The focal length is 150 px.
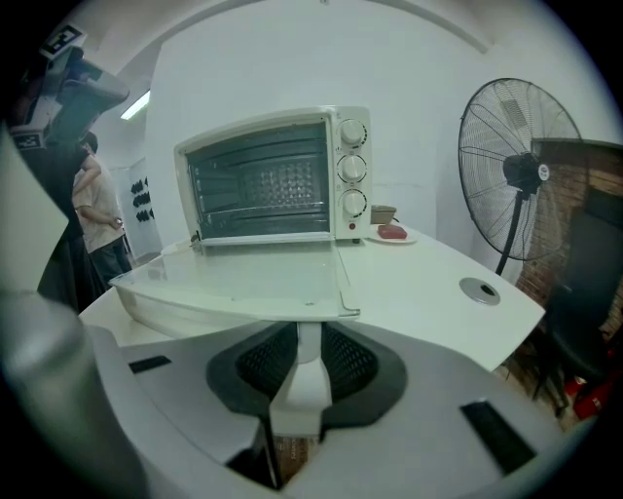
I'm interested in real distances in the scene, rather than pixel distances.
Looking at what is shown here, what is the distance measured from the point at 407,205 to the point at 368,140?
489 millimetres

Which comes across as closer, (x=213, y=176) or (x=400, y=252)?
(x=400, y=252)

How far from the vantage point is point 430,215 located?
0.59 metres

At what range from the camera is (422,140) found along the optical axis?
1.526 feet

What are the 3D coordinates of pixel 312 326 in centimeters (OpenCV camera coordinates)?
(0.0, 5.8, 9.9)

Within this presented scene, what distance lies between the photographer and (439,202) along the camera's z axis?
564 millimetres

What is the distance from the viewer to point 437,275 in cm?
16.4

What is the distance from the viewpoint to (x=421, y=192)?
55.2 cm

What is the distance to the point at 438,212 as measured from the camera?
58.2 cm

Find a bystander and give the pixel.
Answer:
[97, 215]

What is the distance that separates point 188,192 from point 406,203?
76.7 centimetres

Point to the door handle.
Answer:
[299,396]

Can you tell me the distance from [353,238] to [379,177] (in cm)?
41.9

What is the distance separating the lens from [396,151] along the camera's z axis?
49.4 cm

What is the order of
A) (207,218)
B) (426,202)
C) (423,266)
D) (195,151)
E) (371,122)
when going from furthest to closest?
(426,202), (371,122), (207,218), (195,151), (423,266)

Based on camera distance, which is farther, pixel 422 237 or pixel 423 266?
pixel 422 237

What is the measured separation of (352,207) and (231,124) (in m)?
0.28

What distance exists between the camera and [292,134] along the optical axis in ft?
0.79

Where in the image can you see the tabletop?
(428, 293)

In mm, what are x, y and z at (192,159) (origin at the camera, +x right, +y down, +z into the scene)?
(-272, -199, 247)
